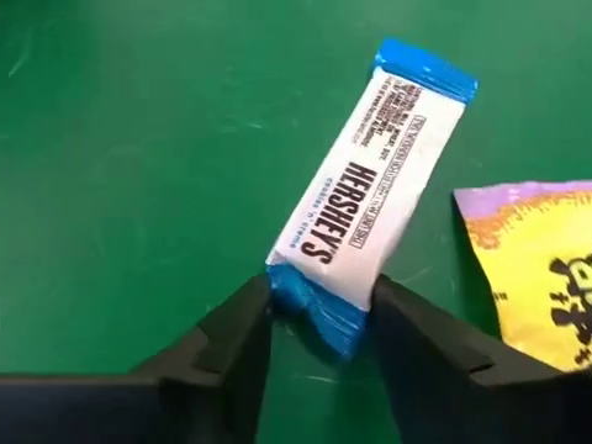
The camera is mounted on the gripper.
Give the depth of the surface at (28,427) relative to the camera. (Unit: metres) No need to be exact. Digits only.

0.04

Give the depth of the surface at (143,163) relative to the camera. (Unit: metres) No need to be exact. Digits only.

0.11

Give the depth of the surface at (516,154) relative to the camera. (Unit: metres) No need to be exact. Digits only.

0.12

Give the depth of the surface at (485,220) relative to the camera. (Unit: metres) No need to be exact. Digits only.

0.11

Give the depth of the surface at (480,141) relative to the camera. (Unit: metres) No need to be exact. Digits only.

0.12

